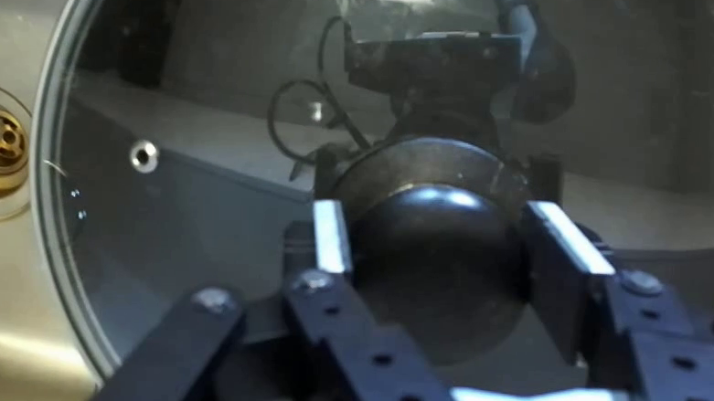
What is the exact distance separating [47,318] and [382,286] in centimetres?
49.4

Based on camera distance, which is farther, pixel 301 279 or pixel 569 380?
pixel 569 380

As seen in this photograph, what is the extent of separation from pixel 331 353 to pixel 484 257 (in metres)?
0.070

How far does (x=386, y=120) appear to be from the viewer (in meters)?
0.214

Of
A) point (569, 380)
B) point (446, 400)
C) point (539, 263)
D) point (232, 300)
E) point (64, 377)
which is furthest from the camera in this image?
point (64, 377)

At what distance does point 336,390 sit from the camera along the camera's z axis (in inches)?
4.03

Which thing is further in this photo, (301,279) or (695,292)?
(695,292)

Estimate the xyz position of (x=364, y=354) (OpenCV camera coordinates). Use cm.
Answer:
(0.1, 2.3, 10.0)

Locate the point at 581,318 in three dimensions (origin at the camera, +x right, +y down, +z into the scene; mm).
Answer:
(44, 23, 138)

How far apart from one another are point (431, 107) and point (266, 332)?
114mm

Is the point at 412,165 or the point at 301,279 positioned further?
the point at 412,165

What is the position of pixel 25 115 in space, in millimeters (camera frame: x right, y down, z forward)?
(-263, -67, 513)

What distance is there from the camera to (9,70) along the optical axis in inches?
19.72

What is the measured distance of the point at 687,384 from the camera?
0.097 metres

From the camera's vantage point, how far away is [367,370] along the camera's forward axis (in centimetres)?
9.7

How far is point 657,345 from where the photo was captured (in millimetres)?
105

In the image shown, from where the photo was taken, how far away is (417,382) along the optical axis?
0.095 metres

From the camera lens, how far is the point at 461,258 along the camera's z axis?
0.162 meters

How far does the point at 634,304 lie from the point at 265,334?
0.213 feet

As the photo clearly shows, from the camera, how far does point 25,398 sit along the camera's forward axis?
53.9cm

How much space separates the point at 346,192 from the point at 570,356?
0.213ft

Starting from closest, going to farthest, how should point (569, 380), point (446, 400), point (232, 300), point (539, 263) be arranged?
point (446, 400) → point (232, 300) → point (539, 263) → point (569, 380)

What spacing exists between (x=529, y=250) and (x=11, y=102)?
47.5 centimetres
